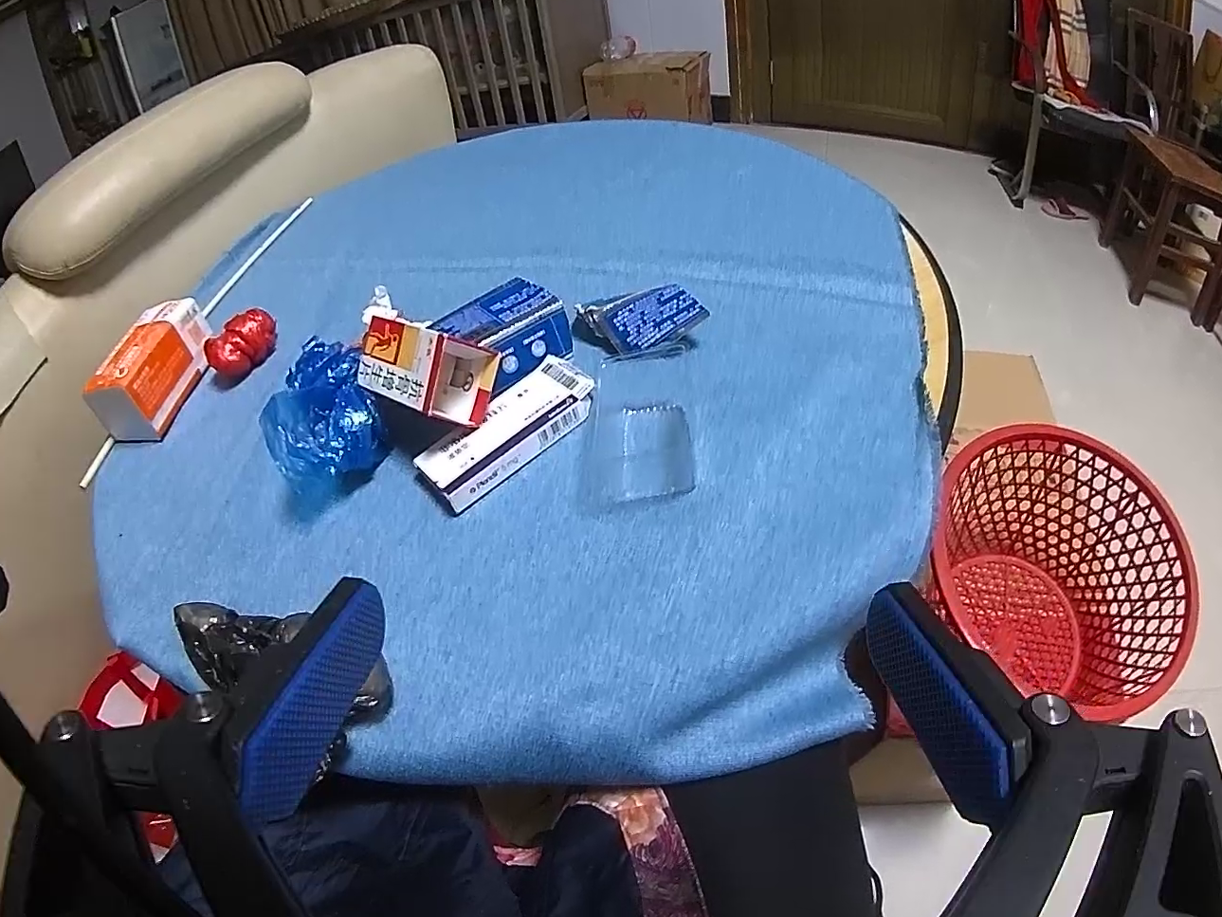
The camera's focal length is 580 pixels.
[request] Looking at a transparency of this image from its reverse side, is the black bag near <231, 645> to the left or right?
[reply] Right.
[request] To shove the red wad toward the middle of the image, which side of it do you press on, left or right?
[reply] Left.
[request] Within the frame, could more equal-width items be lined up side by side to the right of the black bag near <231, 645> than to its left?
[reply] Yes.
